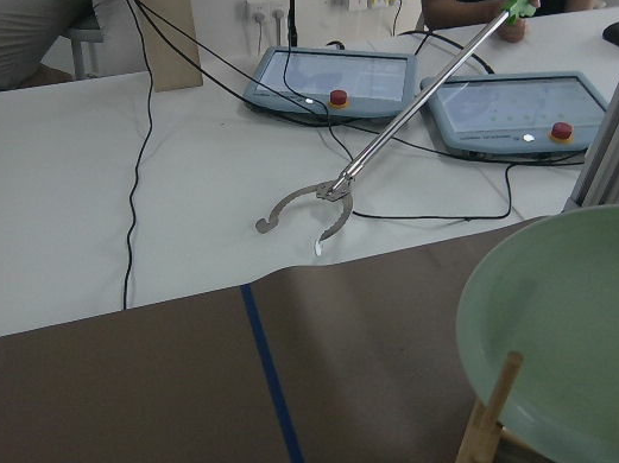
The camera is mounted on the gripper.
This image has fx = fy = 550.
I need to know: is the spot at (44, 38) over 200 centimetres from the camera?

no

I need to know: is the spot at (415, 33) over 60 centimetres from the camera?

yes

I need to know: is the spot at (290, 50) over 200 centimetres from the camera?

no

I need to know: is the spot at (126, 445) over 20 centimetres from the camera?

yes

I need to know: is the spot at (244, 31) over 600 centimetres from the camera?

no

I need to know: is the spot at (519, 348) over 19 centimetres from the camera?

yes

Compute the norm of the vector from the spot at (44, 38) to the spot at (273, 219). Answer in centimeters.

88.4 centimetres

